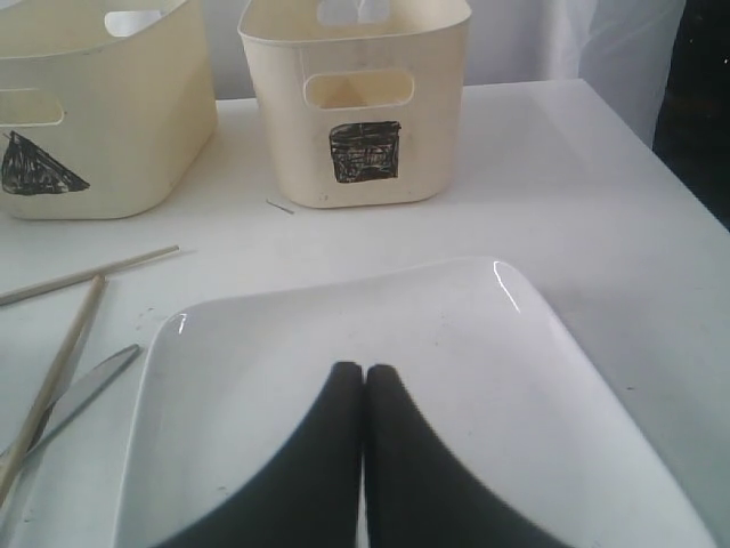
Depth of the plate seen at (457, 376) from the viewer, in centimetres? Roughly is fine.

33

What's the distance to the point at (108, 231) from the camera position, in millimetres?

491

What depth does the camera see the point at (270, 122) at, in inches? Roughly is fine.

18

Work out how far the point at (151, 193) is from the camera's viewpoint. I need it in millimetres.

509

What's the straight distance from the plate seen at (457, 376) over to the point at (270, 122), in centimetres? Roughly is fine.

25

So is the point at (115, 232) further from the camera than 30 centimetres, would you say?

Yep

